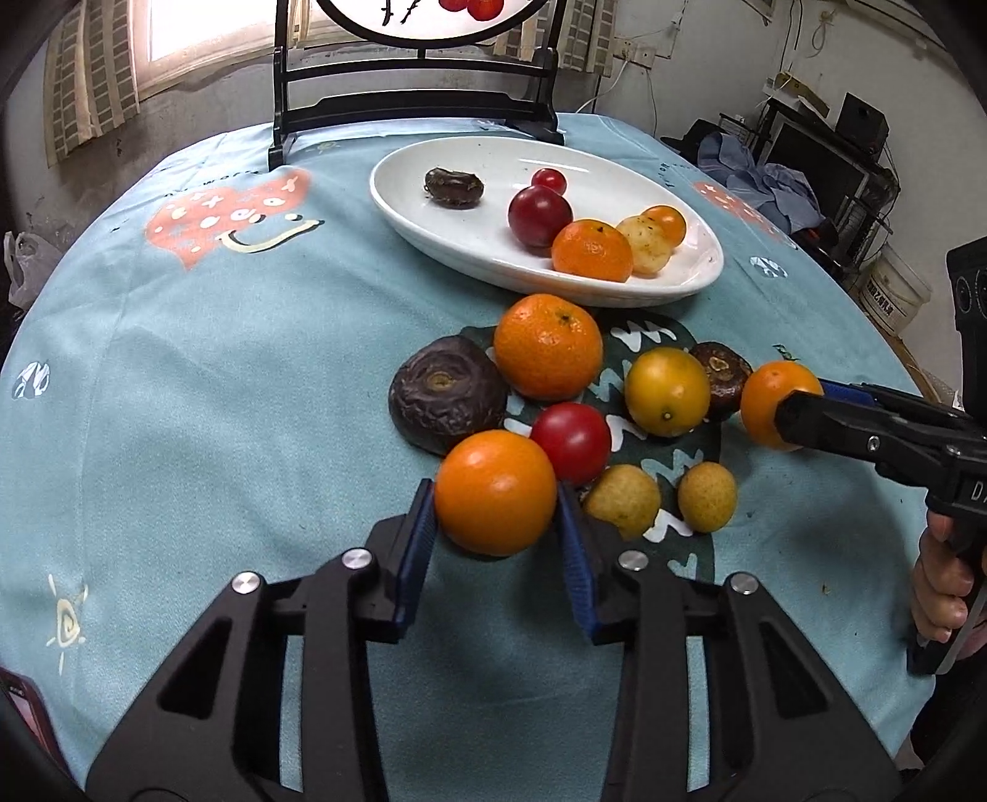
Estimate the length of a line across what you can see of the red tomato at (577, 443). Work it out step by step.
Physical span ≈ 2.9 cm
Edges: (551, 405), (599, 474)
Span in the image = sqrt((599 - 551)^2 + (474 - 405)^2) = 84 px
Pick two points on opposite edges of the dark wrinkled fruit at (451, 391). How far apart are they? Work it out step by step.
Physical span ≈ 4.3 cm
Edges: (393, 421), (496, 369)
Span in the image = sqrt((496 - 393)^2 + (421 - 369)^2) = 115 px
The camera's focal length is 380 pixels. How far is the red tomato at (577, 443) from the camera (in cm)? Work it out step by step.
Distance = focal length * physical span / span in the image = 380 * 2.9 / 84 = 13.1 cm
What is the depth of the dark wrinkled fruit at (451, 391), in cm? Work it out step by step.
Distance = focal length * physical span / span in the image = 380 * 4.3 / 115 = 14.2 cm
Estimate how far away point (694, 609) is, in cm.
6.3
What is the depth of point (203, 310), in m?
0.16
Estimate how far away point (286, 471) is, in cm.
12.2
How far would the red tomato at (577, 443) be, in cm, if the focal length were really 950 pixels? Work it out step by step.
Distance = focal length * physical span / span in the image = 950 * 2.9 / 84 = 32.8 cm
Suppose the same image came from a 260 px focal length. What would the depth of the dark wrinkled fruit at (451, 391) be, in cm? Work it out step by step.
Distance = focal length * physical span / span in the image = 260 * 4.3 / 115 = 9.7 cm
